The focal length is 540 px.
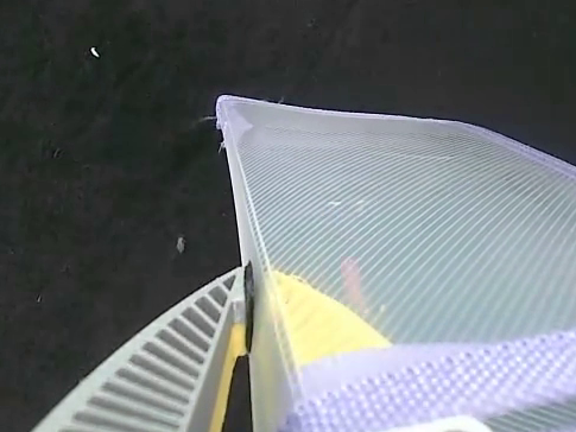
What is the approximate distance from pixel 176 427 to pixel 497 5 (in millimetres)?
275

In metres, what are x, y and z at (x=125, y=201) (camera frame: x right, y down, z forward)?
(-0.081, -0.008, 0.275)

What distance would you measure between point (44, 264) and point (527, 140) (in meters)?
0.263

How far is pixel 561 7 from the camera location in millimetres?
283

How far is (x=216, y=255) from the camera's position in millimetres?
283

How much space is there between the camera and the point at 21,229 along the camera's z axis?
0.271 m

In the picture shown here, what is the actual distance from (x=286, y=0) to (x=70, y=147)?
13.0 centimetres

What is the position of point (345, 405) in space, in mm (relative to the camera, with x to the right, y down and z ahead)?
(9, 31, 89)

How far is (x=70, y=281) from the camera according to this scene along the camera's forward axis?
0.275 m

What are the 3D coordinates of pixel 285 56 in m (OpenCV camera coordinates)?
(-0.001, -0.082, 0.274)

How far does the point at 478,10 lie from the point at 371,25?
0.059 meters

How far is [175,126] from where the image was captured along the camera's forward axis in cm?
27.3

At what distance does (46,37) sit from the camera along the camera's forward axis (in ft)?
0.865

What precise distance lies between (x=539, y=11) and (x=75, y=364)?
30.6cm

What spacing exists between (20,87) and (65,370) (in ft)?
0.462

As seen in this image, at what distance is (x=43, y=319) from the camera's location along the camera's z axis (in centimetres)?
27.6

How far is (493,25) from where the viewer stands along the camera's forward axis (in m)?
0.282

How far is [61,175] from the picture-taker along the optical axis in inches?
10.63
